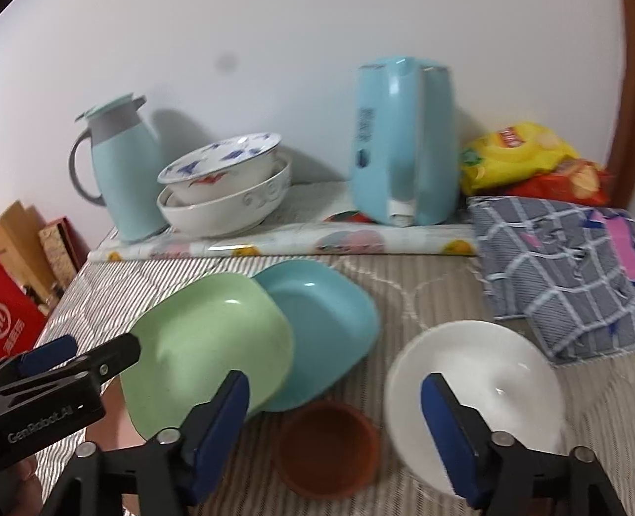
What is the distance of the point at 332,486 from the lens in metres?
0.154

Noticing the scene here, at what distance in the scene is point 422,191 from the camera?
1.069 feet

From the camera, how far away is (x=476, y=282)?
0.292 m

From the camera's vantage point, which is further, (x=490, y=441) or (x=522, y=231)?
(x=522, y=231)

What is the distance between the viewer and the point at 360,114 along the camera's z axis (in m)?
0.325

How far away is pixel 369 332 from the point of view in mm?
239

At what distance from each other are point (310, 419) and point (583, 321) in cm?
23.3

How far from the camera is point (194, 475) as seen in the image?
0.189 ft

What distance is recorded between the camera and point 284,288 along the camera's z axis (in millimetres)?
310

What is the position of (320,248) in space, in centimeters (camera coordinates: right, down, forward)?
(0.4, -1.1, 34.3)

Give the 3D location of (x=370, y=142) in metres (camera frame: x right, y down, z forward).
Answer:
(0.058, -0.133, 0.326)

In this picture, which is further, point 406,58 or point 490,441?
point 406,58

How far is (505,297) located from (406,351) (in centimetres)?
14.1

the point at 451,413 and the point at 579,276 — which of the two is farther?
the point at 579,276

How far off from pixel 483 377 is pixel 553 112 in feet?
1.507

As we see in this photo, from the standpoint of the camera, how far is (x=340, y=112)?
17.08 inches

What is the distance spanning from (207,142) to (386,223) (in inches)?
13.53
